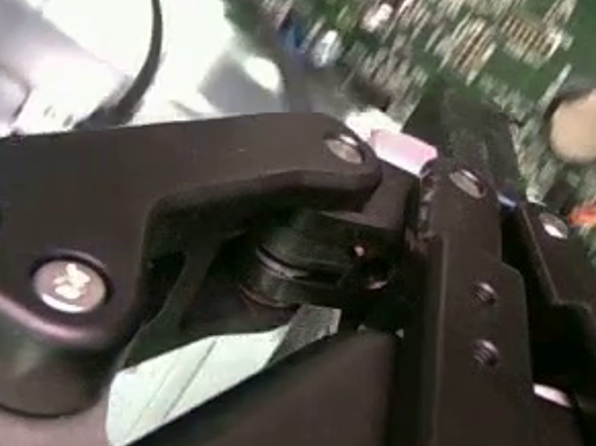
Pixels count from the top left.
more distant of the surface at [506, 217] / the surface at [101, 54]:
the surface at [101, 54]
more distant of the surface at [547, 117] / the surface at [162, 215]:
the surface at [547, 117]
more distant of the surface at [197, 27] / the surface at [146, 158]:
the surface at [197, 27]
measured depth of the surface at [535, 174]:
23.3 centimeters
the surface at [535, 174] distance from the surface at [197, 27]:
10.8 centimeters
